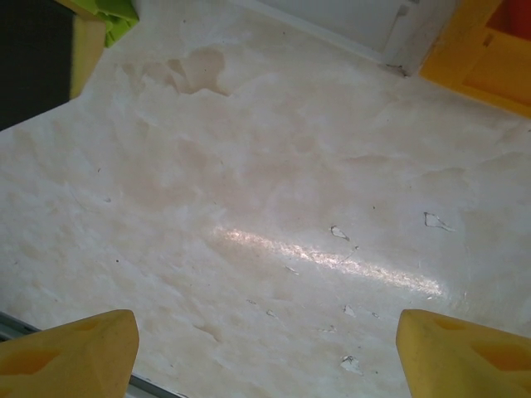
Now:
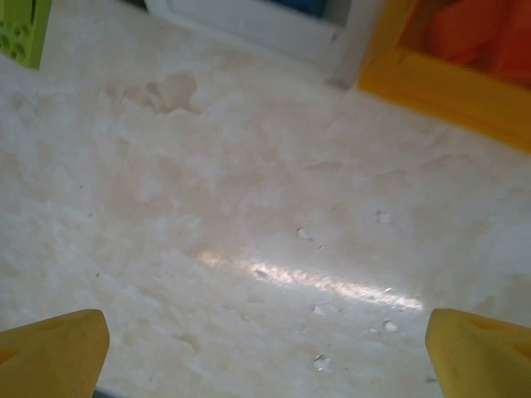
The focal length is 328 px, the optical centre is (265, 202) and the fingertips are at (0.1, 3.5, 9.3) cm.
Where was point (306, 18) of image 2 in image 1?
out of view
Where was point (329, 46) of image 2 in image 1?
[393, 24]
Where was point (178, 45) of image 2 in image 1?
[204, 15]
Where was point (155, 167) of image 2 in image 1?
[177, 153]
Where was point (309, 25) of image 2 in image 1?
out of view
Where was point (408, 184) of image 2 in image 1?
[464, 184]
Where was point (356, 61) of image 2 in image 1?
[425, 44]
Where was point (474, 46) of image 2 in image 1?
out of view
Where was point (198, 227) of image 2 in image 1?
[223, 218]
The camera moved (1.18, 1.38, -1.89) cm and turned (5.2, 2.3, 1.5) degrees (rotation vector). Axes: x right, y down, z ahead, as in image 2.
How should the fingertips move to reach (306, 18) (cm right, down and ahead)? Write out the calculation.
Match in image 1: out of view, so can't triangulate
Estimated depth: about 14.3 cm
Right of the camera = (x - centre x) * depth / focal length = (306 - 265) * 14.3 / 328 = 1.8 cm
Down from the camera = (y - centre y) * depth / focal length = (18 - 202) * 14.3 / 328 = -8.0 cm
From the fingertips = (right, down, depth) - fingertips = (1.8, -8.0, 14.3) - (0.1, 3.5, 9.3) = (1.7, -11.5, 5.0) cm
Would the fingertips close on that exact spot? no
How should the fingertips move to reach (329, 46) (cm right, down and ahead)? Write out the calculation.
Match in image 1: (393, 24)
Lens distortion: small
With the camera's turn undone = (393, 24) rotated by (-5.2, -2.3, -1.5) degrees = (369, 60)
Shift in x = 369 - 329 = 40 px
Pixels from centre = 369 - 265 = 104 px
Depth = (focal length * move right - pixels from centre * move ahead) / shift = (328 * 1.18 - 104 * (-1.89)) / 40 = (387.04 - (-196.56)) / 40 = 583.6 / 40 = 14.6 cm
Right of the camera = (x - centre x) * depth / focal length = (329 - 265) * 14.6 / 328 = 2.8 cm
Down from the camera = (y - centre y) * depth / focal length = (46 - 202) * 14.6 / 328 = -6.9 cm
From the fingertips = (right, down, depth) - fingertips = (2.8, -6.9, 14.6) - (0.1, 3.5, 9.3) = (2.7, -10.4, 5.3) cm
Would the fingertips close on that exact spot? no
